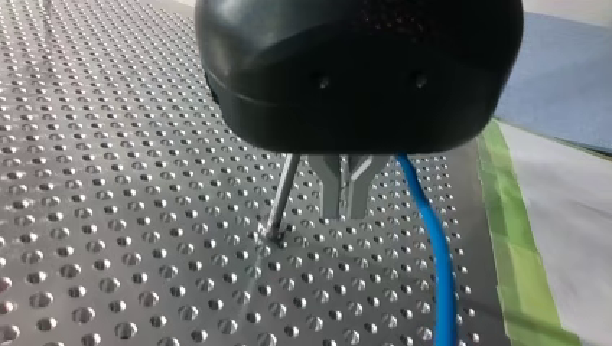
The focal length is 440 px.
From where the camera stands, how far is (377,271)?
27.5 cm

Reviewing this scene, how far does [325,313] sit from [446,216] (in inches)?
6.47

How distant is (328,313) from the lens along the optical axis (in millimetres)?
234

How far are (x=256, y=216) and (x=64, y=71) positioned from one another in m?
0.24

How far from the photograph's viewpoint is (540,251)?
1.170ft

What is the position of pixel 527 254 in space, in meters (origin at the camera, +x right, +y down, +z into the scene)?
(0.169, 0.053, 0.343)

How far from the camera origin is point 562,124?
69.7cm

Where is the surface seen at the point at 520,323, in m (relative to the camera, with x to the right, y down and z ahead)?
(0.129, 0.084, 0.271)

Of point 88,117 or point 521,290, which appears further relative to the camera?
point 88,117

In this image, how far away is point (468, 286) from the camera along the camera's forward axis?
0.946ft

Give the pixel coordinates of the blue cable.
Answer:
(440, 250)

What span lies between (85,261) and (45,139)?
12.0 cm

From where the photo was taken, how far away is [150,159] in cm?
30.7

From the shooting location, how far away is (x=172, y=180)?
29.4cm

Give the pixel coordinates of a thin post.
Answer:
(283, 189)

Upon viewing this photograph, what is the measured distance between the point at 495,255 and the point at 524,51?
2.232 ft

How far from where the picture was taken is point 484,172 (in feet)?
1.50

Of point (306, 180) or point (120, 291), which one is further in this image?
point (306, 180)

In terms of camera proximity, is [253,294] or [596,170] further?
[596,170]
